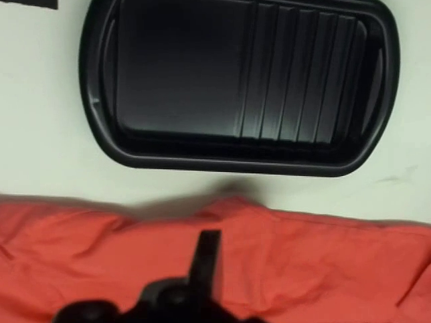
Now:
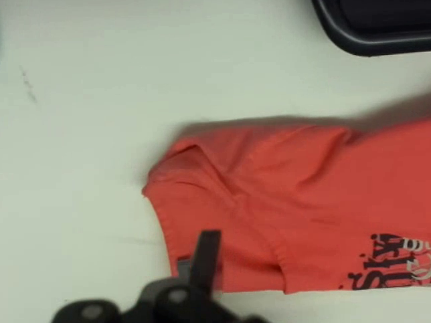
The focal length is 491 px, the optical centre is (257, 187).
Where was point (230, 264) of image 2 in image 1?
[7, 313]
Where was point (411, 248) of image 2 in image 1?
hidden
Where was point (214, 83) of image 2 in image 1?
[6, 164]
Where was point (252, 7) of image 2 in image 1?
[45, 110]
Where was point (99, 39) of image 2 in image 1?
out of view
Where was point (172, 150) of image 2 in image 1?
out of view
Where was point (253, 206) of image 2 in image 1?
[29, 270]
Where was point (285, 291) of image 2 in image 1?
out of view
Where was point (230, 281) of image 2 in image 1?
out of view
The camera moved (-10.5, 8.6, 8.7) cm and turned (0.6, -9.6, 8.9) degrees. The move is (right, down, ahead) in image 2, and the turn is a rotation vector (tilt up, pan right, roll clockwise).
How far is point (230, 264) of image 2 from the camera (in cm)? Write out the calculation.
In image 1: (7, 313)
Lens distortion: small
With the camera's turn undone = (7, 313) rotated by (-0.6, 9.6, -8.9) degrees = (123, 339)
Parallax in x = 123 − 230 = -107 px
Pixels from centre = 123 − 257 = -134 px
Depth = (focal length × move right − pixels from centre × move ahead) / parallax = (491 × (-10.5) − (-134) × 8.7) / (-107) = (-5155.5 − (-1165.8)) / (-107) = -3989.7 / (-107) = 37.3 cm
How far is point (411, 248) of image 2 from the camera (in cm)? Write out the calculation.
In image 1: hidden, so can't triangulate
Estimated depth ≈ 40.1 cm
